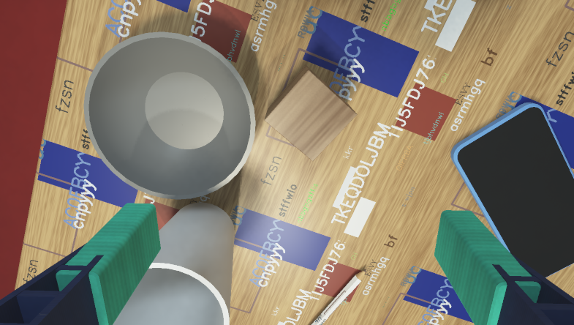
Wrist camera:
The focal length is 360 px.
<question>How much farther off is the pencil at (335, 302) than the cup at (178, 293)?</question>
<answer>4.5cm</answer>
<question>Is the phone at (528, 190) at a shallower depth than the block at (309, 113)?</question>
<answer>no</answer>
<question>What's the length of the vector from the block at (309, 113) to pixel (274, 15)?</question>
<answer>7.3cm</answer>
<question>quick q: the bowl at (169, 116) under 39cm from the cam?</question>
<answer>yes</answer>
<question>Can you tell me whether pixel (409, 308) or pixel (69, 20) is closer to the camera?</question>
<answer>pixel (69, 20)</answer>
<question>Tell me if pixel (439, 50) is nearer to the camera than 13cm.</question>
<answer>no</answer>
